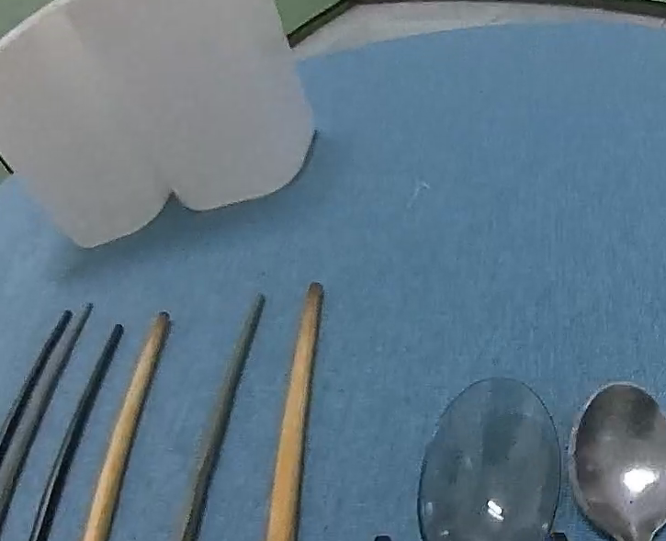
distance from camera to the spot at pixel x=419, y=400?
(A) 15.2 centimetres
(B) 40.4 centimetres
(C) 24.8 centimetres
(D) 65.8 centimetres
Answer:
A
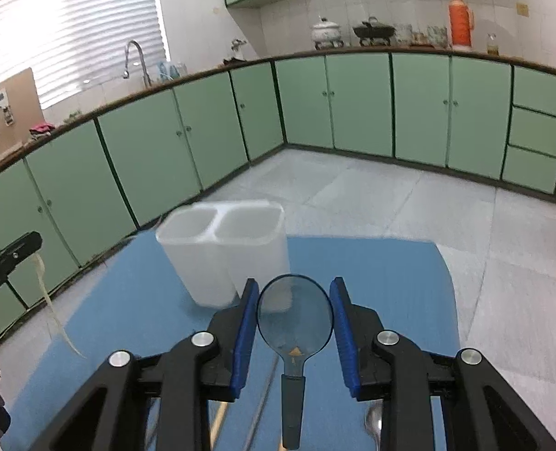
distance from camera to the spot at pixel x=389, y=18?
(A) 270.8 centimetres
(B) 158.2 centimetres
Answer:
B
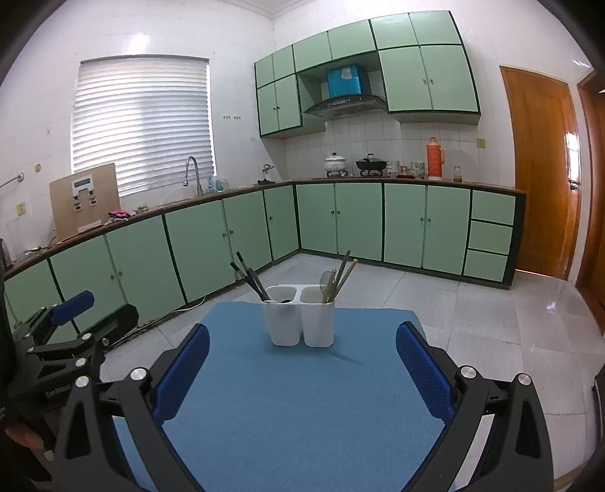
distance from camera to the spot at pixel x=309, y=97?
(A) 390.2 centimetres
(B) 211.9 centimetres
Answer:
B
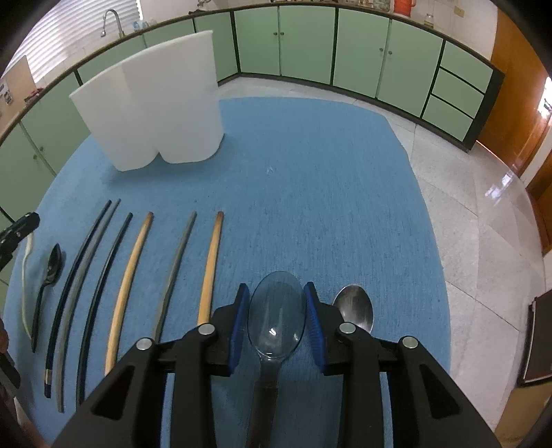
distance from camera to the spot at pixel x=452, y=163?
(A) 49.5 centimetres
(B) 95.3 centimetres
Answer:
B
